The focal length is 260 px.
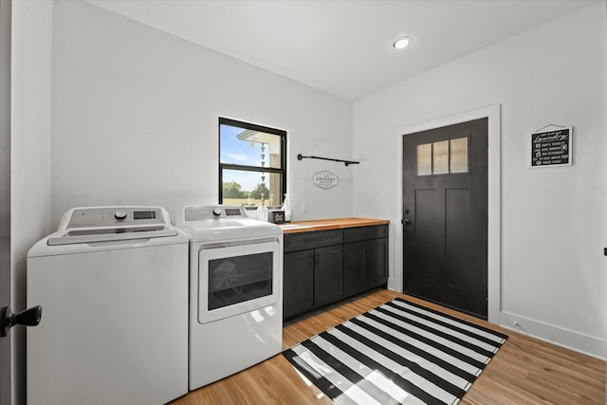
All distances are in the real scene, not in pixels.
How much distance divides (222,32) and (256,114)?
796 millimetres

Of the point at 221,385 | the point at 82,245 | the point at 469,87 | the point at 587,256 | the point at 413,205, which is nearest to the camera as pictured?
the point at 82,245

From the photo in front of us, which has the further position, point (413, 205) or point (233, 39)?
point (413, 205)

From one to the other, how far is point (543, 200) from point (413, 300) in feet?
5.21

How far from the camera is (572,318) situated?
6.73ft

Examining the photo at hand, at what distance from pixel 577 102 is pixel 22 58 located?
3536 millimetres

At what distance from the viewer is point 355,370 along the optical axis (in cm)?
179

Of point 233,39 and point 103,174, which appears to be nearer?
point 103,174

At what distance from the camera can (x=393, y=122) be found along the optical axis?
330cm

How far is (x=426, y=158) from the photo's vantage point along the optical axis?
9.78ft

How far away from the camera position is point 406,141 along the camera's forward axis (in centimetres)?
318

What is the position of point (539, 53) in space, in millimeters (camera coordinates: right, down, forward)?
(1993, -1259, 2211)

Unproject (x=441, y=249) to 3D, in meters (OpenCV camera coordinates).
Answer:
(1.51, 0.52, 2.87)

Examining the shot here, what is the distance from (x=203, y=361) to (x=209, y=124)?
1985 mm

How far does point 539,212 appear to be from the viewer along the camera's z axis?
221cm

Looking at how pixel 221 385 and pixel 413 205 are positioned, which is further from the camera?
pixel 413 205

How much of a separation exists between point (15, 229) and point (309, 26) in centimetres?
233

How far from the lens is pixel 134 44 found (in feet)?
7.00

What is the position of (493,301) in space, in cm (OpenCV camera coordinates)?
(178, 93, 245)

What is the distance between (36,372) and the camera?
1180 millimetres

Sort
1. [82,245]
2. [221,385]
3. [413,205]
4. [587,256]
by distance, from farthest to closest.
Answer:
1. [413,205]
2. [587,256]
3. [221,385]
4. [82,245]

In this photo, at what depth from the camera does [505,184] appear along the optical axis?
2408mm

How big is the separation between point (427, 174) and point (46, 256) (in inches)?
125
